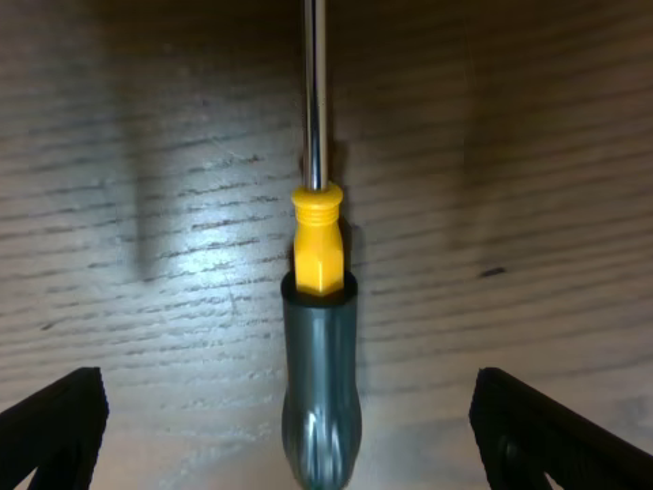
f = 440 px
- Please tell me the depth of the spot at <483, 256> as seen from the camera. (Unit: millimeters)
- ~116 mm.
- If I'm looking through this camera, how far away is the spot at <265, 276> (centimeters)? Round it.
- ~11 cm.
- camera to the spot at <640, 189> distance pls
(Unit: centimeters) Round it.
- ~11 cm.
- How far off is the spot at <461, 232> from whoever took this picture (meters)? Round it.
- ~0.11 m.
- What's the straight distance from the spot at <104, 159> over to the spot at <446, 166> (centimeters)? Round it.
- ~8 cm.
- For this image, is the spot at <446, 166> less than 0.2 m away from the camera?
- Yes.
